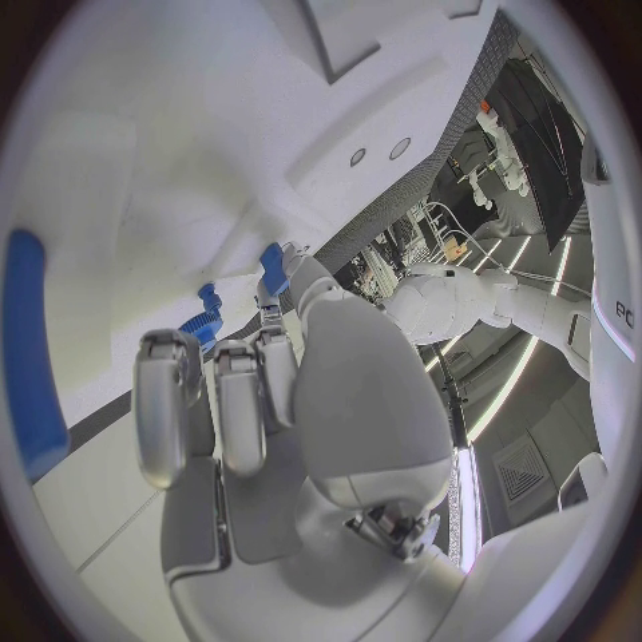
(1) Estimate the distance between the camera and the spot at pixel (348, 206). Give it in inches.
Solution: 6.6 in
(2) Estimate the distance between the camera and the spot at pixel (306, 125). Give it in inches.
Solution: 2.4 in
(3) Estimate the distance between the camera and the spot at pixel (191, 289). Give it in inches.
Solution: 4.2 in
